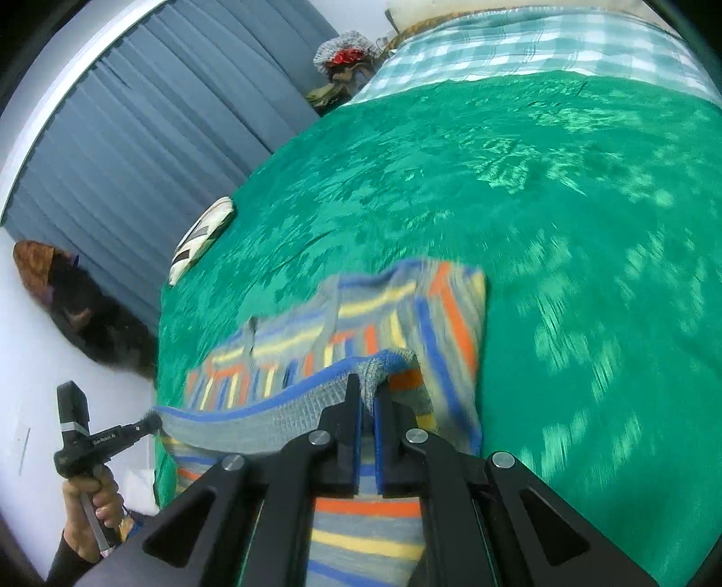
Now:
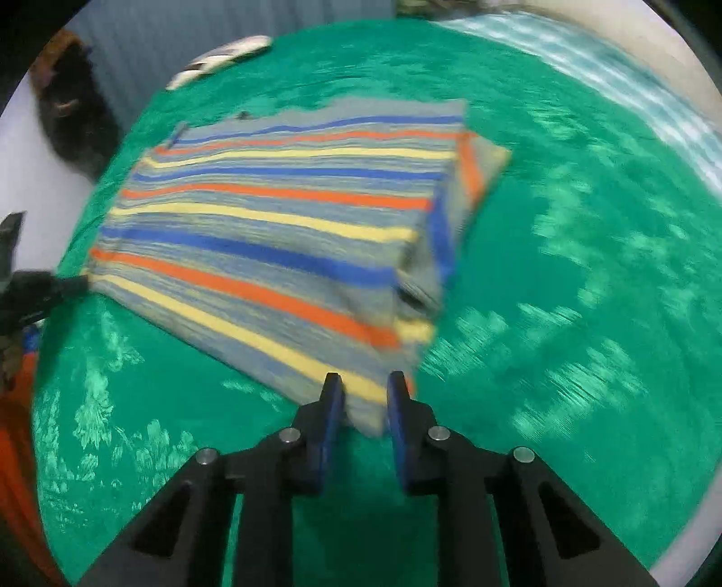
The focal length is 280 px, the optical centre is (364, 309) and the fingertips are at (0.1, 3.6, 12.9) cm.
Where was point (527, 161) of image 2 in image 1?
[505, 263]
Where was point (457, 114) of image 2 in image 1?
[424, 250]
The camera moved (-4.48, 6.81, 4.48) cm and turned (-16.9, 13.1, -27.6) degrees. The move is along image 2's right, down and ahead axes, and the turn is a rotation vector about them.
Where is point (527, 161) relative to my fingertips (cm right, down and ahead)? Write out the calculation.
Same point in image 1: (505, 263)
Lens distortion: too large to triangulate
Depth by eye ≈ 17.1 cm
Right of the camera ≈ 12.9 cm
Down from the camera ≈ -11.7 cm
From the fingertips = (right, down, depth) - fingertips = (12.9, -11.7, 17.1) - (0.1, 3.6, 12.9) = (12.8, -15.3, 4.2) cm
Would the fingertips close on that exact spot? no
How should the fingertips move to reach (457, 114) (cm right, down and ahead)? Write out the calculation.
Same point in image 1: (424, 250)
Lens distortion: too large to triangulate
Depth by eye ≈ 19.4 cm
Right of the camera ≈ 8.3 cm
Down from the camera ≈ -17.4 cm
From the fingertips = (right, down, depth) - fingertips = (8.3, -17.4, 19.4) - (0.1, 3.6, 12.9) = (8.2, -21.0, 6.5) cm
Would the fingertips close on that exact spot? no
